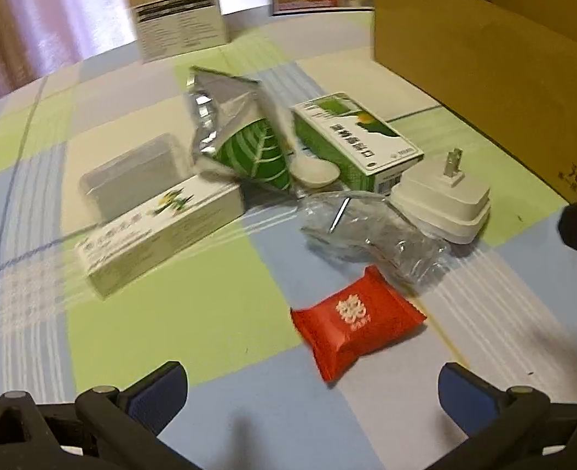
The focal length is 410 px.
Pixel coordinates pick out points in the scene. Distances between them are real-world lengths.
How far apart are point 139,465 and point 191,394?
16.3 cm

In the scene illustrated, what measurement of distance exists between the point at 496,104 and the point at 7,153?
55.6 cm

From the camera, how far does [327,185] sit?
1.040 feet

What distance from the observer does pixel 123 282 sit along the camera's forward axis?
0.271 meters

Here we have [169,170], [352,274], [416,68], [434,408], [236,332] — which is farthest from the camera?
[416,68]

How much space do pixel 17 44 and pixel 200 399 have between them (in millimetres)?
1430

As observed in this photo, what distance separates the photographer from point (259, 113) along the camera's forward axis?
323 mm

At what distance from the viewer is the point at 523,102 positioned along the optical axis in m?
0.294

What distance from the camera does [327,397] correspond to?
20.8 cm

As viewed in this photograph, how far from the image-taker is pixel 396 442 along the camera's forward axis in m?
0.187

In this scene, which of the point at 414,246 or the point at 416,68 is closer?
the point at 414,246

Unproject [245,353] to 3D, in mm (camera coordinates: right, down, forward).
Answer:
(-26, 68, 231)

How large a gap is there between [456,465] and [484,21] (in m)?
0.351

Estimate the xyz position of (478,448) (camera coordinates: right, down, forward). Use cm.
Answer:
(3.6, 4.1, 6.4)

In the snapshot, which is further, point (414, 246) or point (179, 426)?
point (414, 246)

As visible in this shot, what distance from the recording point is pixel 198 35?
1.744 feet

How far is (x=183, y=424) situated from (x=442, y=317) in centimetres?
16.5

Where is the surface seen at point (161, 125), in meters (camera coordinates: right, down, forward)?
(-0.136, -0.118, 0.412)

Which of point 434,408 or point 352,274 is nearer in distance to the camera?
point 434,408

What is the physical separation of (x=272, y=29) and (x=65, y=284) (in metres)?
0.484

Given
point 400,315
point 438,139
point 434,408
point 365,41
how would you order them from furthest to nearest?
point 365,41 → point 438,139 → point 400,315 → point 434,408

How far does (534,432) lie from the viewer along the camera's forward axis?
0.231 ft

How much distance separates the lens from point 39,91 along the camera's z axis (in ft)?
1.784
